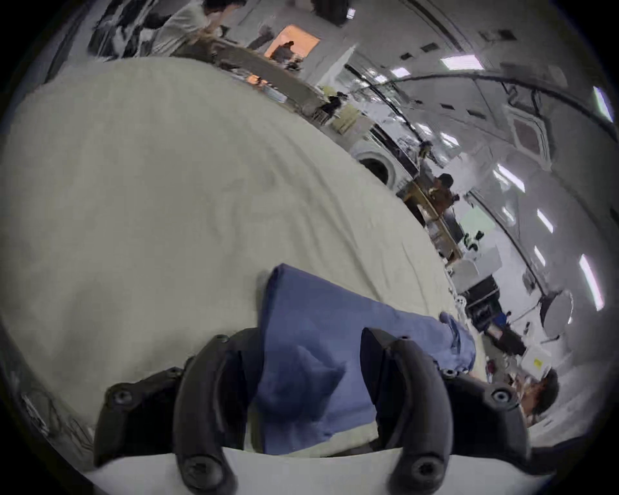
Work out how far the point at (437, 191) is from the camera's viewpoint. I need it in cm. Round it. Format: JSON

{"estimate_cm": 162}

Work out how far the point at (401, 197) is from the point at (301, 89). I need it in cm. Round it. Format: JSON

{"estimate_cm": 118}

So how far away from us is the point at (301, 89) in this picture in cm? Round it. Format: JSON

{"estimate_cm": 78}

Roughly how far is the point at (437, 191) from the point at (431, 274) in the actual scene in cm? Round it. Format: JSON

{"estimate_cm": 156}

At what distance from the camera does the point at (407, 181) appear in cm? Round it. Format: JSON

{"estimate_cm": 133}

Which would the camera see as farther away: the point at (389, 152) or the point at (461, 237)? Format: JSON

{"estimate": "point at (461, 237)"}

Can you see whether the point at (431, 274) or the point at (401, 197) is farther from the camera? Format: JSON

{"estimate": "point at (401, 197)"}

